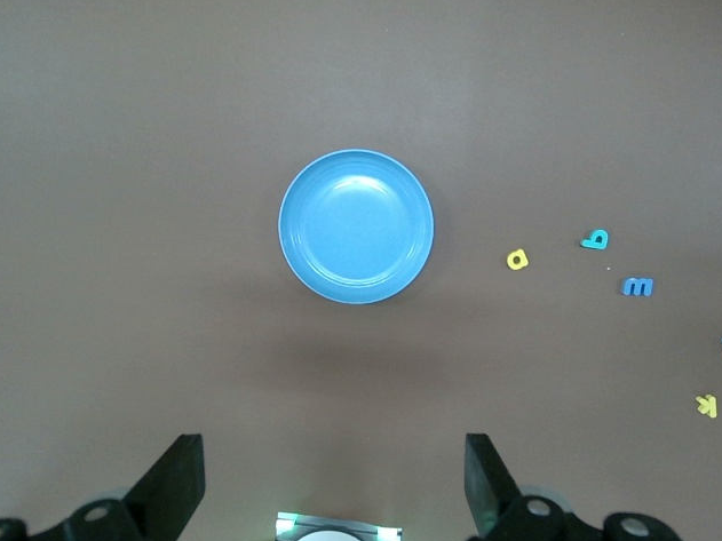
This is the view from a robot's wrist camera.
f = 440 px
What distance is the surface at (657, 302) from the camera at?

23.5 in.

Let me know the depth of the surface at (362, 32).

21.5 in.

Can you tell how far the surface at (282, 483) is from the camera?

26.4 in.

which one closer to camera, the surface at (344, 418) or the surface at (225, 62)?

The surface at (225, 62).

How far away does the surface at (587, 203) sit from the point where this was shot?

22.6 in.

